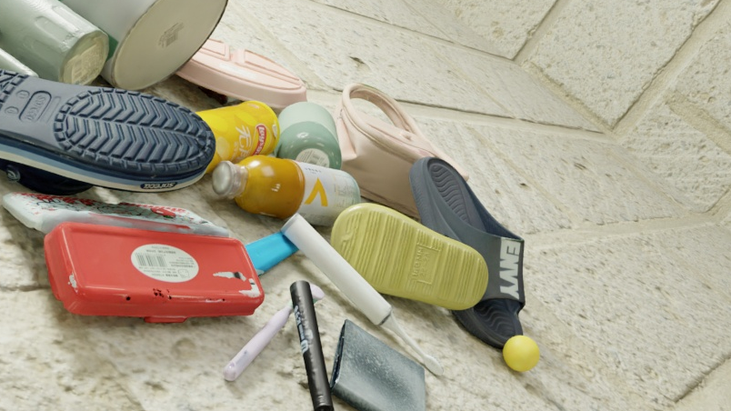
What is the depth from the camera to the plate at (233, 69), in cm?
115.1
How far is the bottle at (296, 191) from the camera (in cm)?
93.1
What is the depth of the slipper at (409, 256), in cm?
94.8
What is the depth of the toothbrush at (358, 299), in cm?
86.0
